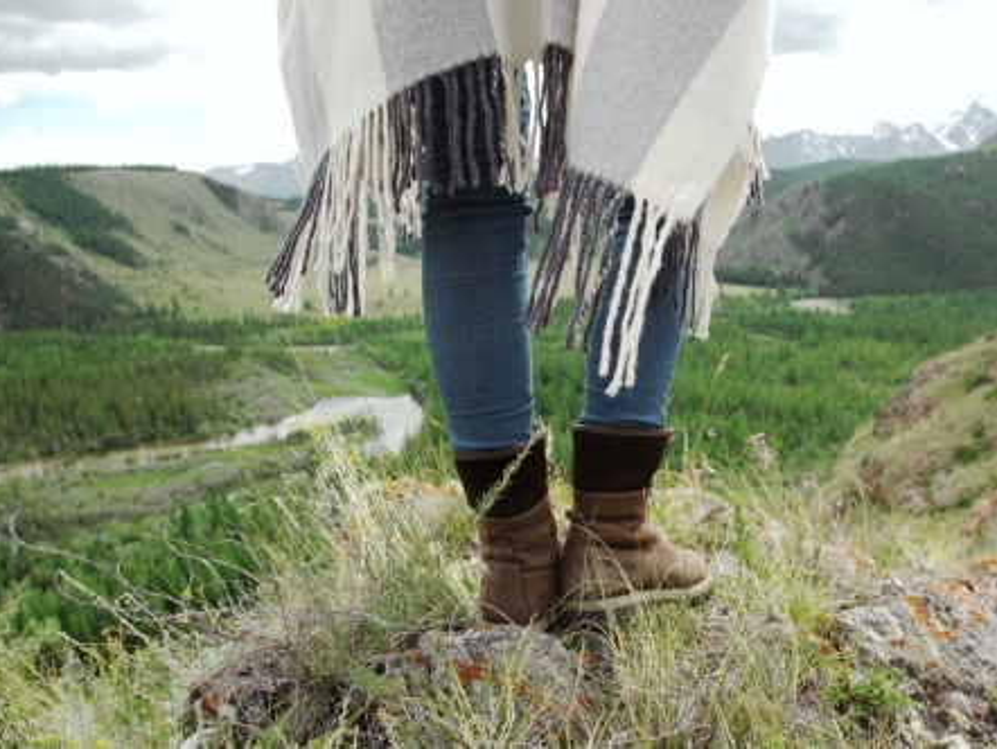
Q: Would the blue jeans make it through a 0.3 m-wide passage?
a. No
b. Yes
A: a.
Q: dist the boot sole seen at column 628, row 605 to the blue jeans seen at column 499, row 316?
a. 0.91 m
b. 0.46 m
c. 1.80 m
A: b.
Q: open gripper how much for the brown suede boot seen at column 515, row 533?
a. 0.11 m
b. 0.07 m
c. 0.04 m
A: a.
